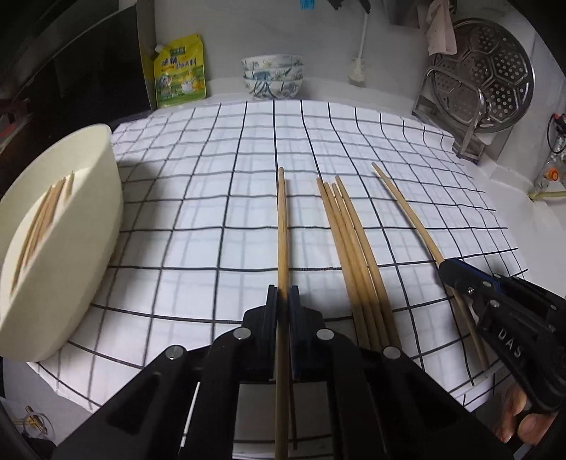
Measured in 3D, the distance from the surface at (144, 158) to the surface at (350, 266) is 28.6 cm.
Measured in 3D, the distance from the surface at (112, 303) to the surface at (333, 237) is 18.6 cm.
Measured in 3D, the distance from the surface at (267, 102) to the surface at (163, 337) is 36.0 cm.
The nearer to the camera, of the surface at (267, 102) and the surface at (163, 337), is the surface at (163, 337).
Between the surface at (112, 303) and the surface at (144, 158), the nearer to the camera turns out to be the surface at (112, 303).
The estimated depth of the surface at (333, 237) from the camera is 17.2 cm.
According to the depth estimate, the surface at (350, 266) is 15.4 cm from the camera.
